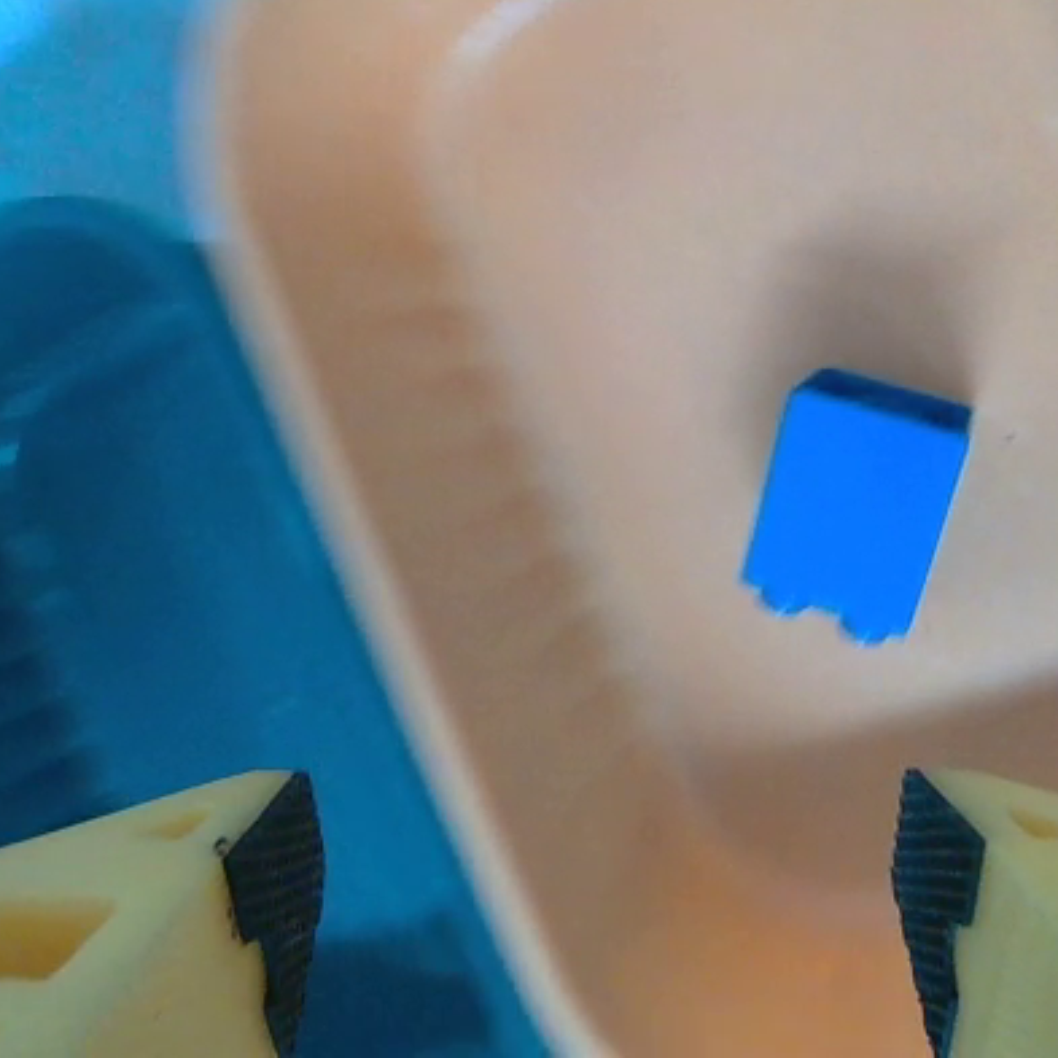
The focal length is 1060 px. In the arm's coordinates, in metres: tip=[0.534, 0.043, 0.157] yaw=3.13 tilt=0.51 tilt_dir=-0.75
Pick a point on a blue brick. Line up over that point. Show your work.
Blue brick: pixel (868, 453)
Going straight down, the gripper lands at: (828, 555)
Offset right in the picture ≈ 0.007 m
Offset up in the picture ≈ 0.019 m
Picture right, in the arm's axes = (cos(yaw), sin(yaw)) = (cos(3.13), sin(3.13)) = (-1.000, 0.012)
Picture up, in the arm's axes = (-sin(yaw), cos(yaw)) = (-0.012, -1.000)
Move = offset right × picture right + offset up × picture up = 0.007 × (-1.000, 0.012) + 0.019 × (-0.012, -1.000) = (-0.007, -0.019) m
Target = tip + move = (0.534, 0.043) + (-0.007, -0.019) = (0.527, 0.024) m
Distance to move = √((-0.007)² + (-0.019)²) = 0.02025 m
Lined up to begin with (within 0.02 m)? 0.02025 ≥ 0.02, so no
